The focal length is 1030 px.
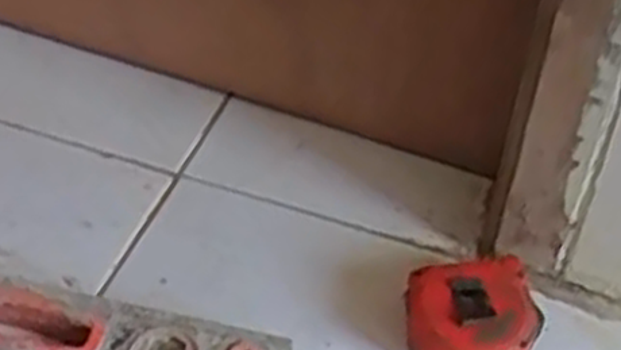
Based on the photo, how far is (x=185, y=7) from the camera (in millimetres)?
754

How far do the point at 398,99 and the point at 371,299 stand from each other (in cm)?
15.7

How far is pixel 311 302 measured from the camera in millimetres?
647

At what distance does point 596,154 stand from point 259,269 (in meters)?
0.221

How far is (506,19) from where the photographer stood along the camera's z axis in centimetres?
64.3

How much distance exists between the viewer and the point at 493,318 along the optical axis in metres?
0.596

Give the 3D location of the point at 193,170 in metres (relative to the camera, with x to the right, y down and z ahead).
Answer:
(-0.083, -0.003, 0.735)

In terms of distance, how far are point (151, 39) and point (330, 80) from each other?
0.142 meters

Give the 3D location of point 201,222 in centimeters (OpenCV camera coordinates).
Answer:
(-7.4, 3.2, 69.9)

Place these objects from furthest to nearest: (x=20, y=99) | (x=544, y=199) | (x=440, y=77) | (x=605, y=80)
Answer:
1. (x=20, y=99)
2. (x=440, y=77)
3. (x=544, y=199)
4. (x=605, y=80)

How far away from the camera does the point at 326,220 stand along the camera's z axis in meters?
0.703

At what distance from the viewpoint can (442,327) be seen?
597mm

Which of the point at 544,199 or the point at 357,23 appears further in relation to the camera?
the point at 357,23

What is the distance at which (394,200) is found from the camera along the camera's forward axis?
0.725 metres

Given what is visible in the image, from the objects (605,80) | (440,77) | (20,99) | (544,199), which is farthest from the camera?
(20,99)

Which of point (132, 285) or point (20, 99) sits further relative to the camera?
point (20, 99)

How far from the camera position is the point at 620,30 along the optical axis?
0.528 metres

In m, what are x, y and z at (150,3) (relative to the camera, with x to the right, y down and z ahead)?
(-0.118, -0.126, 0.762)

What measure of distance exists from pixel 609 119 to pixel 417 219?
181mm

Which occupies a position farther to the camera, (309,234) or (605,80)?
(309,234)

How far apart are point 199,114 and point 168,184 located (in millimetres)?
74

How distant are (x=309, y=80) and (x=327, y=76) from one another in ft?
0.050

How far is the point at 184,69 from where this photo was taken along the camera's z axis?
0.789 metres
